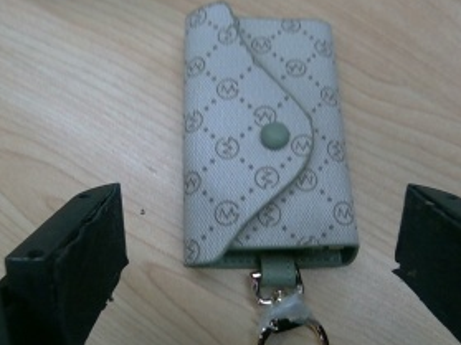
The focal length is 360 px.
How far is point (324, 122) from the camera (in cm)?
13.8
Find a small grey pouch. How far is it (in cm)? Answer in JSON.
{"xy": [268, 200], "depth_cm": 12.1}
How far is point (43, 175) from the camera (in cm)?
14.8
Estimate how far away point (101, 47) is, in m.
0.17
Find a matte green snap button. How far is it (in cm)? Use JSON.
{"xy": [273, 132], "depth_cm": 12.8}
